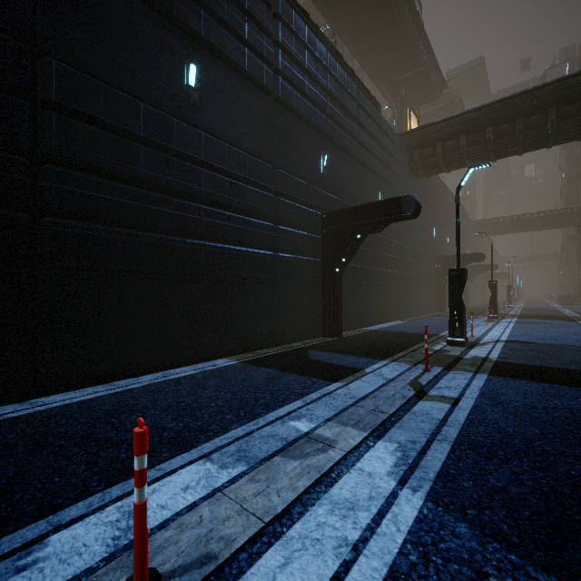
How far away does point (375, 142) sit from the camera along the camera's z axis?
1579 cm

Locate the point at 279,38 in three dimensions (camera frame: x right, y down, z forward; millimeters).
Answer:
(-381, -8455, 9750)

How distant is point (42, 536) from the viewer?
210 cm

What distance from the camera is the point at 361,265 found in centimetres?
1482

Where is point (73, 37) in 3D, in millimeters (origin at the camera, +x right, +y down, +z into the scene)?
(-4113, -4783, 5496)

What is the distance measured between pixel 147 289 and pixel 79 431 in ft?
11.1

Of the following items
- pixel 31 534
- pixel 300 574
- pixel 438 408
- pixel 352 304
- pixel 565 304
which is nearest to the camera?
pixel 300 574

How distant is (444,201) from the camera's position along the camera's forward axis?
28.5 m

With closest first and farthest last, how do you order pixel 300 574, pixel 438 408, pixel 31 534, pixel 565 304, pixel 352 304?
pixel 300 574, pixel 31 534, pixel 438 408, pixel 352 304, pixel 565 304

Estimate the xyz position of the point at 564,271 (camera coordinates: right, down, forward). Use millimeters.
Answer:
(48640, -3307, 51625)

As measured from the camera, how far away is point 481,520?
2.21 metres

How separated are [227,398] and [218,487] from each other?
2.20 meters

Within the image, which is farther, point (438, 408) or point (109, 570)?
point (438, 408)

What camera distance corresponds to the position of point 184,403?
15.2ft

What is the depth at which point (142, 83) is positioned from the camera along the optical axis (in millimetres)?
6473

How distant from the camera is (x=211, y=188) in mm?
7613

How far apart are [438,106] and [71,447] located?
48872 mm

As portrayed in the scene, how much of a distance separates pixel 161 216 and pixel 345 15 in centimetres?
2622

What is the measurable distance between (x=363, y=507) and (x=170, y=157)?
7.37m

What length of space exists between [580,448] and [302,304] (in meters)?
8.28

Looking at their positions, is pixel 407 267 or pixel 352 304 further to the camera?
pixel 407 267

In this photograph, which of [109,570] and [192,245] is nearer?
[109,570]

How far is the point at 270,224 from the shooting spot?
934cm
